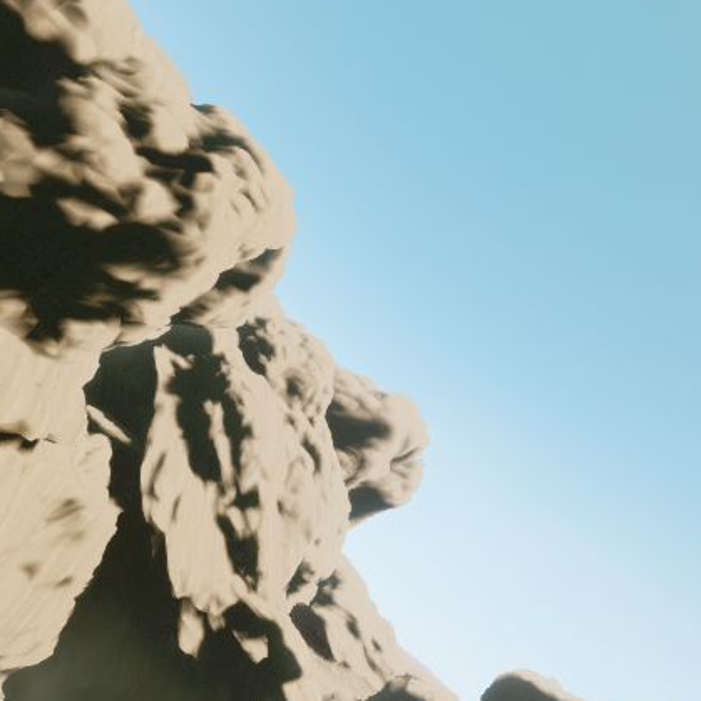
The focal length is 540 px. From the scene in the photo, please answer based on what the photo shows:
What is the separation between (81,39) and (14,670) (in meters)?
34.7

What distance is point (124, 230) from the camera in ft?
78.4

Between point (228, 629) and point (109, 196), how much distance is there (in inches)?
1177

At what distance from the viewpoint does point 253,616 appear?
1483 inches

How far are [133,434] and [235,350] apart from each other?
599 inches

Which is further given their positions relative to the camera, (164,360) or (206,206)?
(164,360)

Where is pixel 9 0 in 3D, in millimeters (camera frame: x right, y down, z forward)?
(-16511, -16790, 24802)

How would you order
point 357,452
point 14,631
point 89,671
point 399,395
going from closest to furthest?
1. point 14,631
2. point 89,671
3. point 357,452
4. point 399,395

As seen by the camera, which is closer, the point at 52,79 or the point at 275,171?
the point at 52,79

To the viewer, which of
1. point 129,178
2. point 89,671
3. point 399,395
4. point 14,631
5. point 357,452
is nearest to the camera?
point 129,178

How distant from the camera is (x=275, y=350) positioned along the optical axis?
57.2 meters

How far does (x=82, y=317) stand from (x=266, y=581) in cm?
2532

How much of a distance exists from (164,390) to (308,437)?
51.2 ft

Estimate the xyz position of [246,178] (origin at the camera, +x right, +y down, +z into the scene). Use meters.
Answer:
(-5.94, -9.50, 29.69)

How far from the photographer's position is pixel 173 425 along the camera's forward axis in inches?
1643

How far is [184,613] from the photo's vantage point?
34.1 meters

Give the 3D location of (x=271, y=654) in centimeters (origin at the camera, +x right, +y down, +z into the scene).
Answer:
(-579, 2187, 3693)

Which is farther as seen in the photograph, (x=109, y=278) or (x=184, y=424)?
(x=184, y=424)

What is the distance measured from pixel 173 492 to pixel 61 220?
72.4 feet

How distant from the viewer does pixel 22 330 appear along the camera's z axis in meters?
22.6

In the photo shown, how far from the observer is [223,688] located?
35184 millimetres

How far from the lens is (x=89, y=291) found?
24.3m

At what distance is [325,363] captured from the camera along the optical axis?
62.6m
